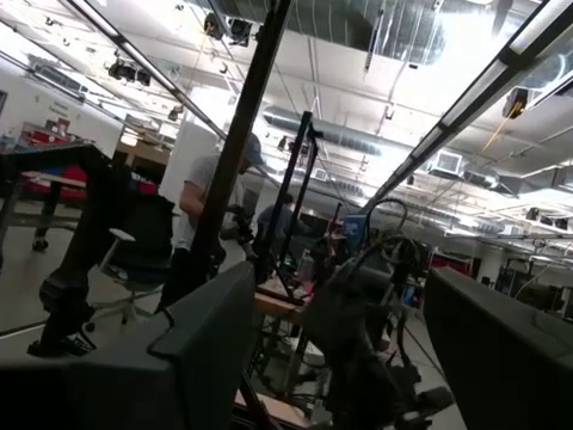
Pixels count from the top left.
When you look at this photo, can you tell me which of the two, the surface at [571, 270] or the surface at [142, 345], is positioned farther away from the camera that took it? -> surface at [571, 270]
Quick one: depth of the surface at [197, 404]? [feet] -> 0.2
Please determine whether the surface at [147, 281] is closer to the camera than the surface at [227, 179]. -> no
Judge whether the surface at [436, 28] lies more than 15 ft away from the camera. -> no
